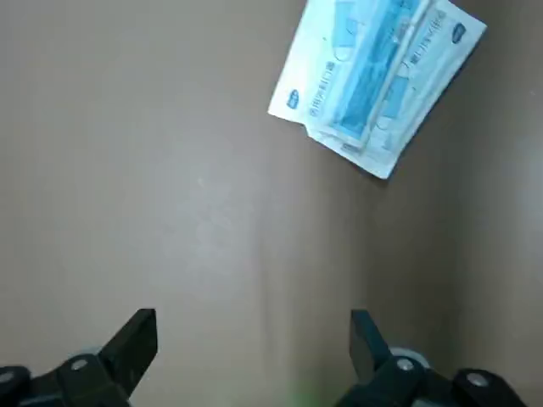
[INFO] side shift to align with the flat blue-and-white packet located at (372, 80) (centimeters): right by 14
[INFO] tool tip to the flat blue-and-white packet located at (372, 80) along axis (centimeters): 32
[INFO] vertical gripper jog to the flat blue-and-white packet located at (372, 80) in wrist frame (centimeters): up by 19
